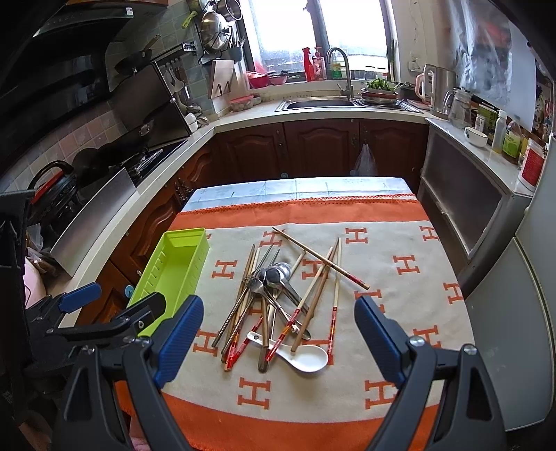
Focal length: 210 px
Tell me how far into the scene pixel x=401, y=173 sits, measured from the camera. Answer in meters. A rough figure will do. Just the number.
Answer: 0.97
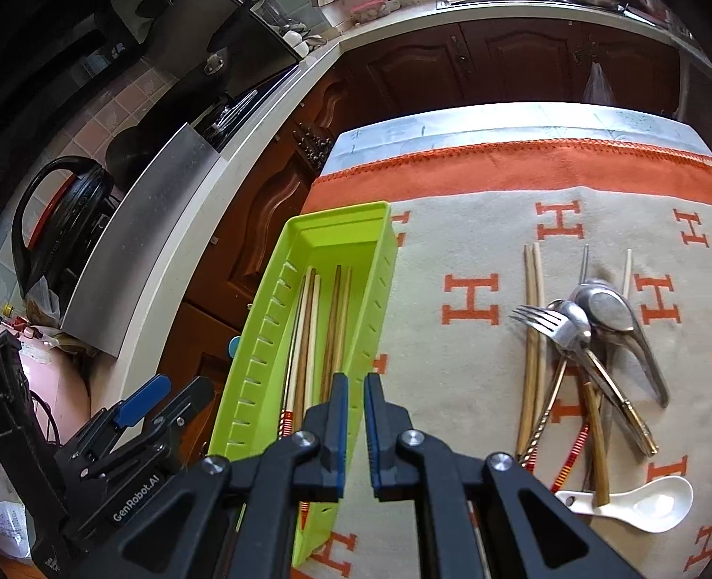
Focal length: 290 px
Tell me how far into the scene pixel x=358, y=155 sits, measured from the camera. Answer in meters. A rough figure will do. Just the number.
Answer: 0.39
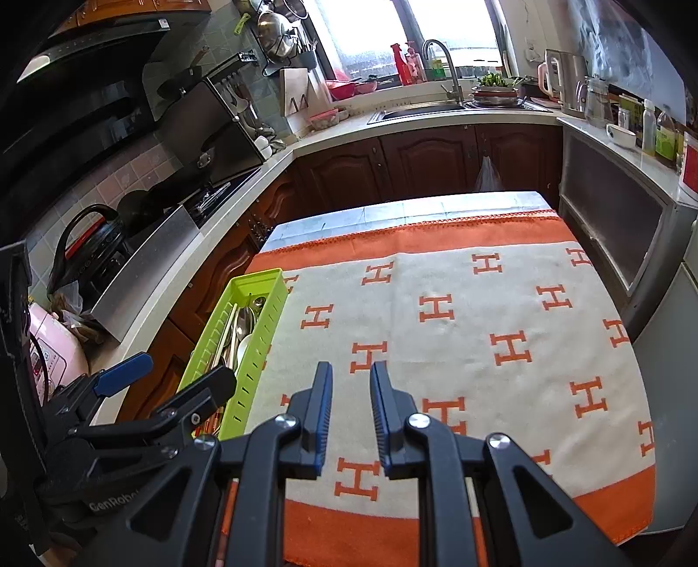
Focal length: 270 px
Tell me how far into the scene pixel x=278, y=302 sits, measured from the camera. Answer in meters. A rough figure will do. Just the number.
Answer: 0.42
